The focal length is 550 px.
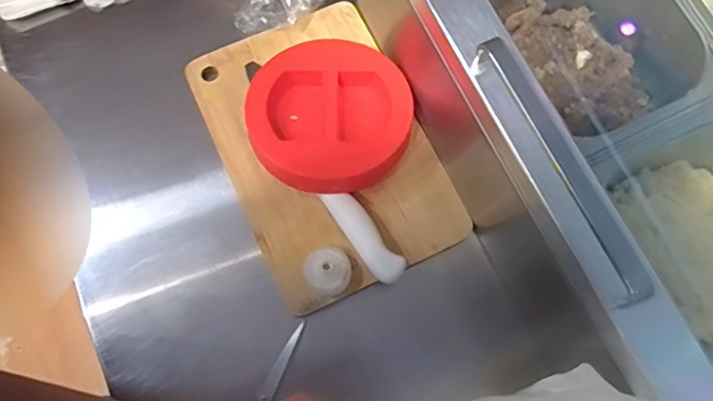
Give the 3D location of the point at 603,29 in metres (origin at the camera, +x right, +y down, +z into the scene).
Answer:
(0.239, -0.166, 0.530)

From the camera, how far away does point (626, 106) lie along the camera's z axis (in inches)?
18.71

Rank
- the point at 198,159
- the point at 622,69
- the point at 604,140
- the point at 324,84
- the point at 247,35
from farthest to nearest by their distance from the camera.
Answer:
the point at 198,159, the point at 247,35, the point at 324,84, the point at 622,69, the point at 604,140

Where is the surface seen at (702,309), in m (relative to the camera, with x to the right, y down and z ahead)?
(0.259, 0.082, 0.410)

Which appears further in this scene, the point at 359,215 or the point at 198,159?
the point at 198,159

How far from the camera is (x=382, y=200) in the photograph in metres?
0.543

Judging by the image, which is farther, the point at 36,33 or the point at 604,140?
the point at 36,33

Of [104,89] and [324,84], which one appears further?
[104,89]

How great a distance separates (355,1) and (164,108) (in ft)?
0.839

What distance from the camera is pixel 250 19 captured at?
60.0 cm

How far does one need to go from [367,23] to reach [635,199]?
336 millimetres

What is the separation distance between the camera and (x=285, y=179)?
517 millimetres

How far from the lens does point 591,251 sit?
1.250 ft

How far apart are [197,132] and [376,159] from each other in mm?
275

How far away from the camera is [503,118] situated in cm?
40.2

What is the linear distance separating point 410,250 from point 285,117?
17.8cm

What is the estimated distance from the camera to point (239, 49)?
0.590 meters

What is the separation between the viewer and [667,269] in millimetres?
419

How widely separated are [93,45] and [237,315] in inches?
13.28

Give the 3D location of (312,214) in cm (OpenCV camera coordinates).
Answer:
(-4.3, 1.4, 54.0)

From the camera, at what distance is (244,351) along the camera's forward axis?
513 millimetres

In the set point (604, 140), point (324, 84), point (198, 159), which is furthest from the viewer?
point (198, 159)

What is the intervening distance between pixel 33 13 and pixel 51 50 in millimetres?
54
